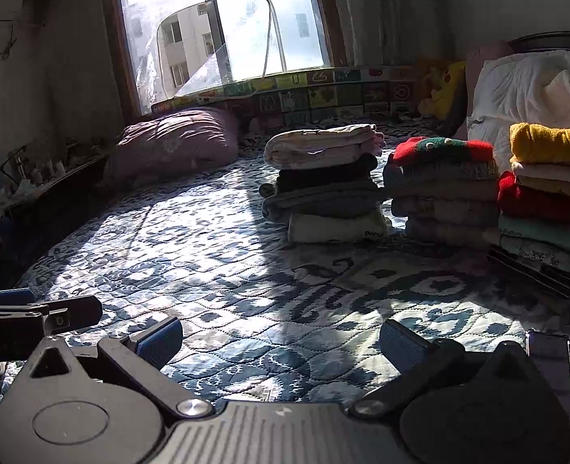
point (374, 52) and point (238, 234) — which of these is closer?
point (238, 234)

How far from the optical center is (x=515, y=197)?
13.73 inches

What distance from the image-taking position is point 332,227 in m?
0.583

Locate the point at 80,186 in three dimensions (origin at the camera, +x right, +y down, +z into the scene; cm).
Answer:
(-120.8, -28.4, 147.4)

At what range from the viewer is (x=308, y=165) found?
0.618 meters

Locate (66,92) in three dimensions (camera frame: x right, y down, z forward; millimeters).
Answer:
(-1688, -1116, 1698)

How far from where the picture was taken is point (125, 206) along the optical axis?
1.179 m

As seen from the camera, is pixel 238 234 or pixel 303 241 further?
pixel 238 234

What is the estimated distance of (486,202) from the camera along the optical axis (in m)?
0.446

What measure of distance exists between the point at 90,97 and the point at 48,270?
5.446 ft

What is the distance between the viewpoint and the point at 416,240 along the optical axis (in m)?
0.556

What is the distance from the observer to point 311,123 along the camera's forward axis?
1.830 metres

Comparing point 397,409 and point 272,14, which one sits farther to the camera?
point 272,14

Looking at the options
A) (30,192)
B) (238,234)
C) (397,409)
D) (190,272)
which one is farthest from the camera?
(30,192)

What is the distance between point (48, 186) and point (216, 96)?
112.9 cm

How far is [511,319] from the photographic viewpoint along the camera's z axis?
32.3 centimetres

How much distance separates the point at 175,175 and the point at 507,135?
4.566ft

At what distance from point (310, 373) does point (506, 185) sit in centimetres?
39.1

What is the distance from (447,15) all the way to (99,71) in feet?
7.856

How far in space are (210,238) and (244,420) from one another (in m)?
0.675

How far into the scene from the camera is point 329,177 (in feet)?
1.996

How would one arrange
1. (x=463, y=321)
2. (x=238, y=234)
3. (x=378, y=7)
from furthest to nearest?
(x=378, y=7)
(x=238, y=234)
(x=463, y=321)

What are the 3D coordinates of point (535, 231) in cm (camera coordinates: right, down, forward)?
(37.5, -0.7, 33.7)
